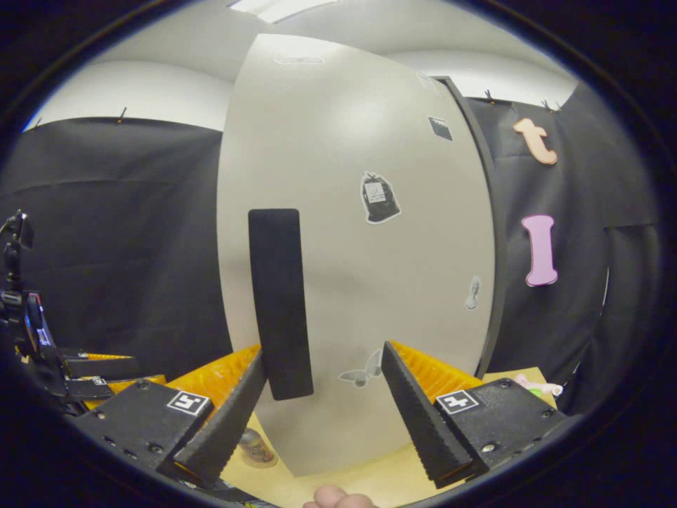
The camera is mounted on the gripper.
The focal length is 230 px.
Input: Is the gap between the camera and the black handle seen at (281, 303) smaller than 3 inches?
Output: No
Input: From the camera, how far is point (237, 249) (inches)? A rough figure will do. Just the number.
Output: 6
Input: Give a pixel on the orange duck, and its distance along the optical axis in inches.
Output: Can't see any orange duck
